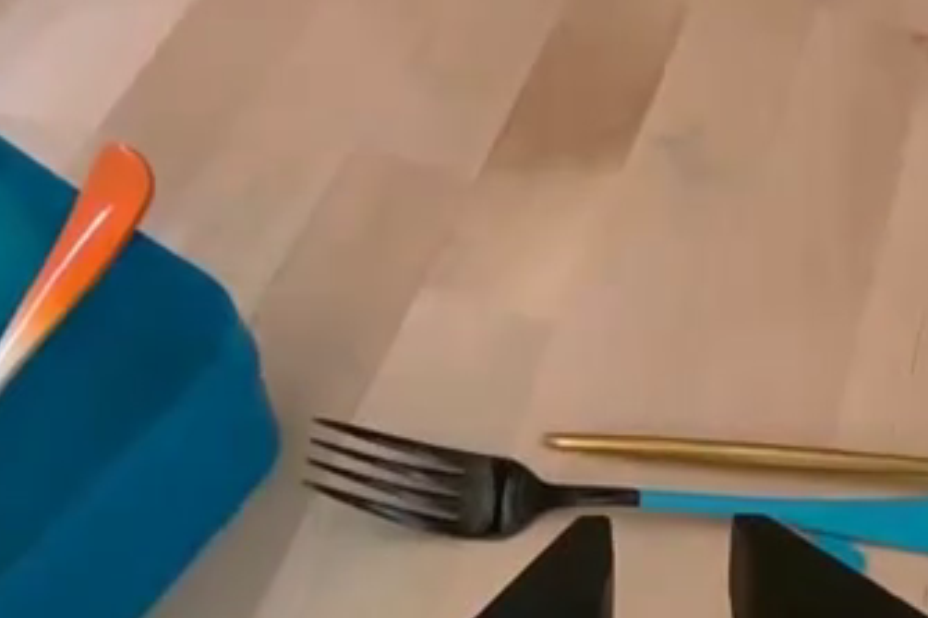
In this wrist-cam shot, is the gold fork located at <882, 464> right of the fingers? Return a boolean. true
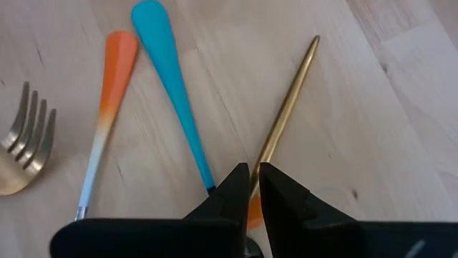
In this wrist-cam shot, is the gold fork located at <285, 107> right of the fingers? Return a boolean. true
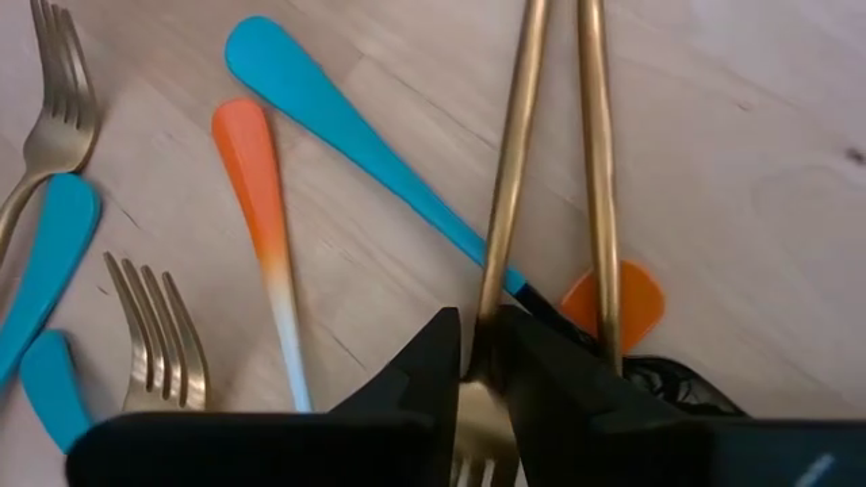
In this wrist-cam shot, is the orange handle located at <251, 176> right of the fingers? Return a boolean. false
